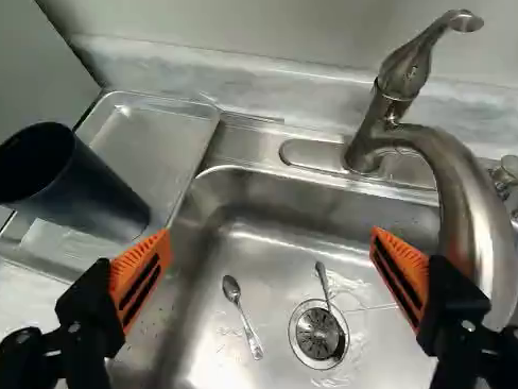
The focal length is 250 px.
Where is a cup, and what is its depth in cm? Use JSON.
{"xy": [68, 183], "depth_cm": 23.0}
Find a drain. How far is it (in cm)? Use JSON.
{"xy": [321, 334], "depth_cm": 48.3}
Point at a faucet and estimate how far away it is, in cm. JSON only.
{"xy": [462, 199], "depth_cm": 16.6}
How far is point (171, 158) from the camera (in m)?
0.431
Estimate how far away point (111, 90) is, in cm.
48.2
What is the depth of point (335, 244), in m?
0.538
